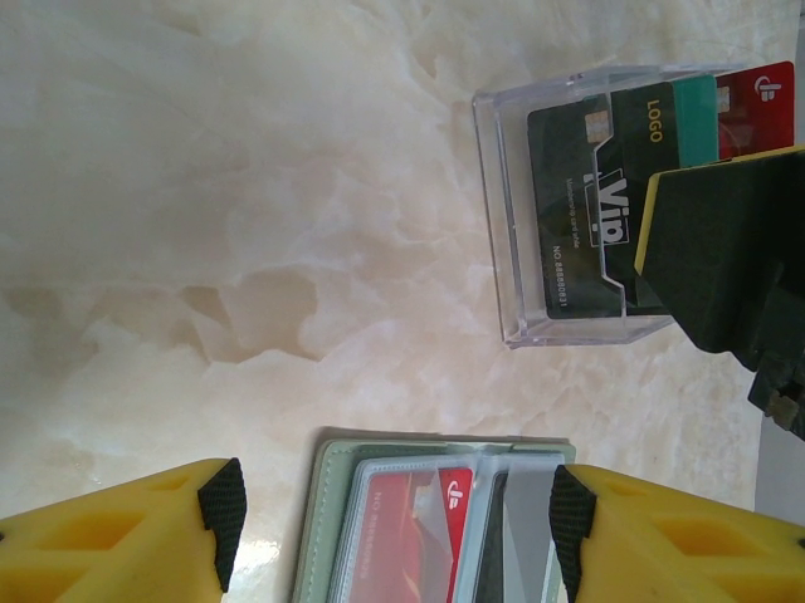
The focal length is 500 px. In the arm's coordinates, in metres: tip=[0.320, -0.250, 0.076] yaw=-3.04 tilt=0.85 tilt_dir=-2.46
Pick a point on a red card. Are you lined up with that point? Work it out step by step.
Red card: at (421, 528)
Where the gripper would land if lowered straight down: (245, 420)
Offset right in the image ~ 0.061 m
Offset up in the image ~ -0.046 m
Image right, in the arm's axes = (cos(yaw), sin(yaw)) = (cos(-3.04), sin(-3.04)) = (-0.995, -0.101)
Image up, in the arm's axes = (-sin(yaw), cos(yaw)) = (0.101, -0.995)
Move = offset right * image right + offset up * image up = 0.061 * (-0.995, -0.101) + (-0.046) * (0.101, -0.995) = (-0.065, 0.040) m
Target = tip + move = (0.320, -0.250) + (-0.065, 0.040) = (0.255, -0.210) m
Distance to move = sqrt((-0.065)**2 + 0.040**2) = 0.076 m
Lined up (within 0.02 m)? 0.076 >= 0.02, so no
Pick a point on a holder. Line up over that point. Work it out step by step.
Holder: at (308, 528)
Where the gripper would land if lowered straight down: (245, 420)
Offset right in the image ~ 0.020 m
Offset up in the image ~ -0.036 m
Image right, in the arm's axes = (cos(yaw), sin(yaw)) = (cos(-3.04), sin(-3.04)) = (-0.995, -0.101)
Image up, in the arm's axes = (-sin(yaw), cos(yaw)) = (0.101, -0.995)
Move = offset right * image right + offset up * image up = 0.020 * (-0.995, -0.101) + (-0.036) * (0.101, -0.995) = (-0.024, 0.034) m
Target = tip + move = (0.320, -0.250) + (-0.024, 0.034) = (0.296, -0.216) m
Distance to move = sqrt((-0.024)**2 + 0.034**2) = 0.042 m
Lined up before moving (within 0.02 m)? 0.042 >= 0.02, so no
